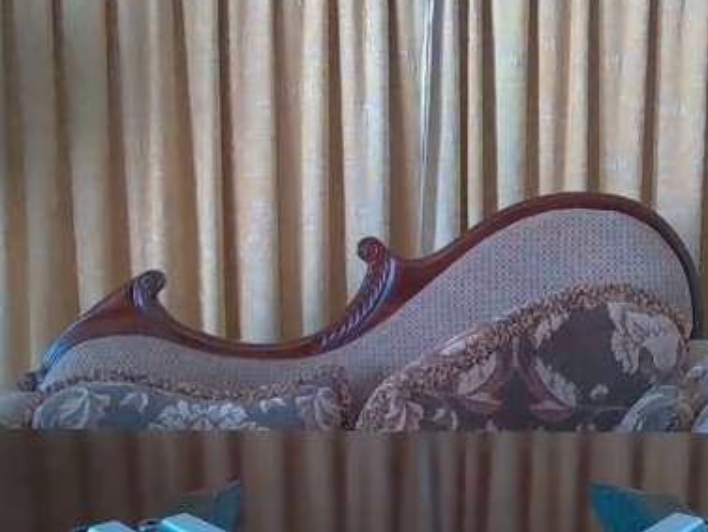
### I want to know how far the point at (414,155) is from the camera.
About 2.32 metres.

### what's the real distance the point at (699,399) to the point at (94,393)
About 1.24 metres.

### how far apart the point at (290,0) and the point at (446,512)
About 2.14 metres.

